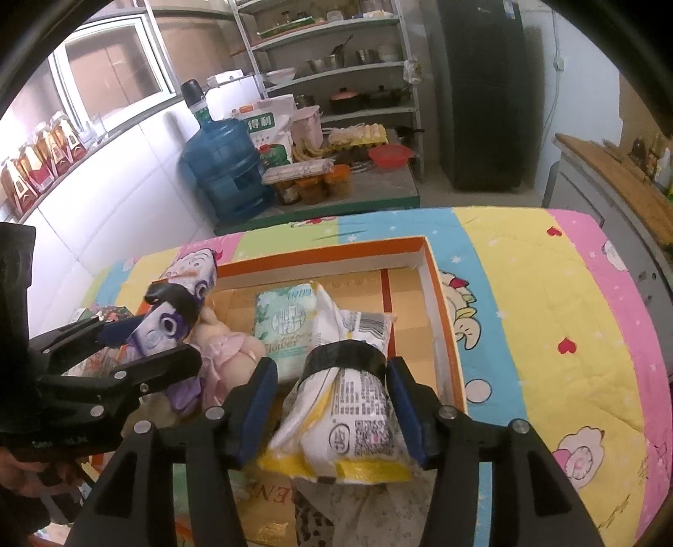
**Question:** What distance separates the point at (404, 169) from the camera?
**Answer:** Approx. 902 mm

**Question:** What distance separates the point at (254, 399) from the camera?
**Answer:** Approx. 88 mm

**Question:** What distance separates the point at (219, 114) from the camera?
**Answer:** Approx. 941 mm

